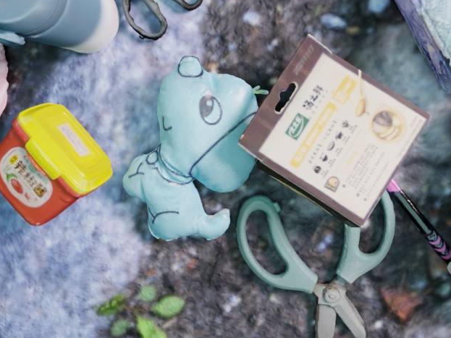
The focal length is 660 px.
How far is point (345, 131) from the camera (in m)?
0.540
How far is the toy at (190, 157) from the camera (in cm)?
59.4
